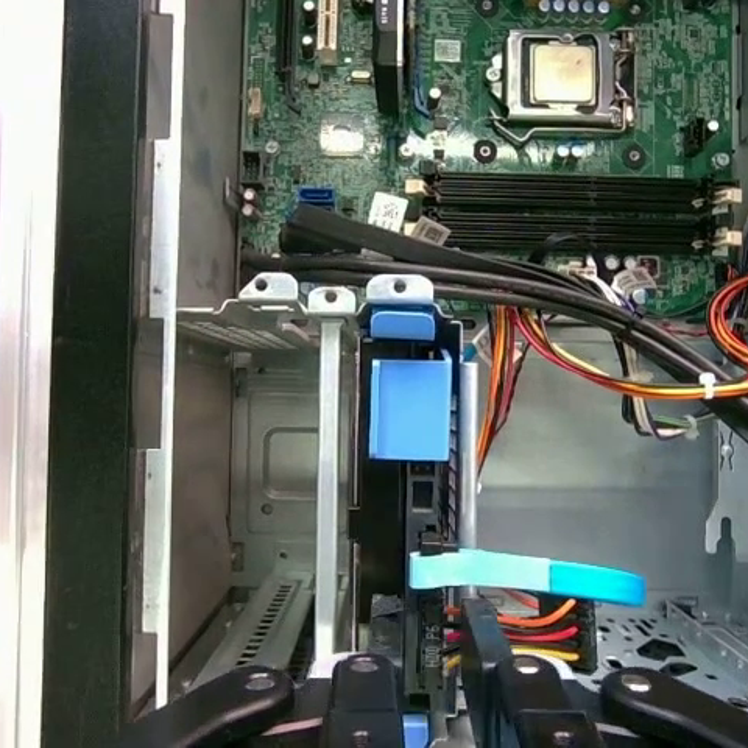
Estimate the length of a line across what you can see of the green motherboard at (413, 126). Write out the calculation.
Physical size ≈ 24.5 cm
Edges: (243, 126), (731, 126)
Size in the image = 731 - 243 = 488 px
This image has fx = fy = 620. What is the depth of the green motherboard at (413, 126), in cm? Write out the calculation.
Distance = focal length · physical size / size in the image = 620 · 24.5 / 488 = 31.1 cm
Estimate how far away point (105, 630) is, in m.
0.141
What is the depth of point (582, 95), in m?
0.301
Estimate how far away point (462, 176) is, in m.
0.298
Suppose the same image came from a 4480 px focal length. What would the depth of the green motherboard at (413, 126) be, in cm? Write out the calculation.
Distance = focal length · physical size / size in the image = 4480 · 24.5 / 488 = 224.9 cm
